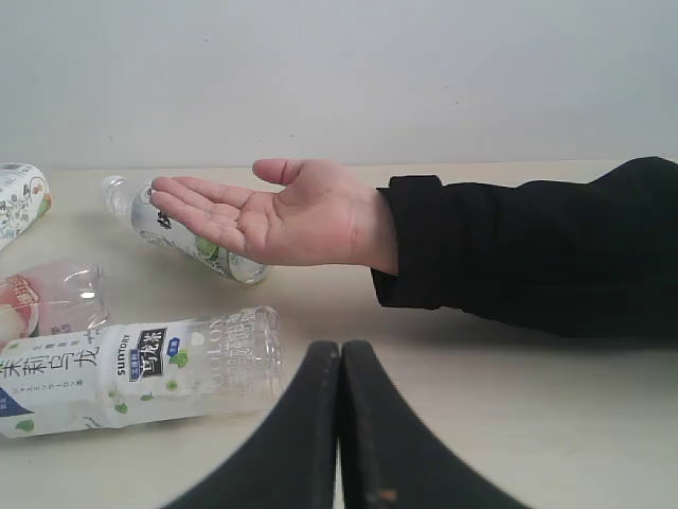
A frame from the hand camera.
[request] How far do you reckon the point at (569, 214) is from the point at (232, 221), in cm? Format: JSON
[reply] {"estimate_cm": 20.6}
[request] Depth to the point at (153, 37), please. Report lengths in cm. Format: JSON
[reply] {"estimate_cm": 62.4}
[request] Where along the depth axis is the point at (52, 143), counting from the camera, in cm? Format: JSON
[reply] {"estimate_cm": 71.4}
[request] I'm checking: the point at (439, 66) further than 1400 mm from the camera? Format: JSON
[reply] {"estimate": false}
